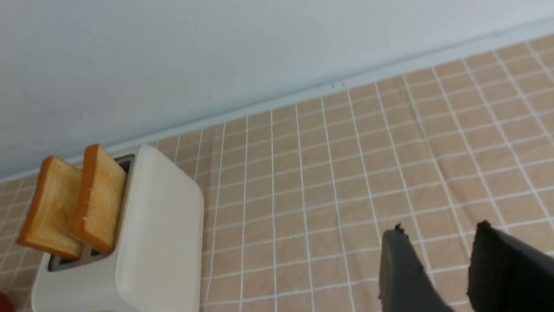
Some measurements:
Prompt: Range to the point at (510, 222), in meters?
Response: 0.470

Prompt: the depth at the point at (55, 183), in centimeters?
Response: 44.7

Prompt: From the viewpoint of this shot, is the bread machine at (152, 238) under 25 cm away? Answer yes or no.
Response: no

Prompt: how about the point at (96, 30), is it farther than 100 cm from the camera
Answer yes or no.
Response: no

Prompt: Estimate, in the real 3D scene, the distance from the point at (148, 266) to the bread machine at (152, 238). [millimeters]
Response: 35

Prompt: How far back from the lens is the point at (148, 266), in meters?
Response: 0.439

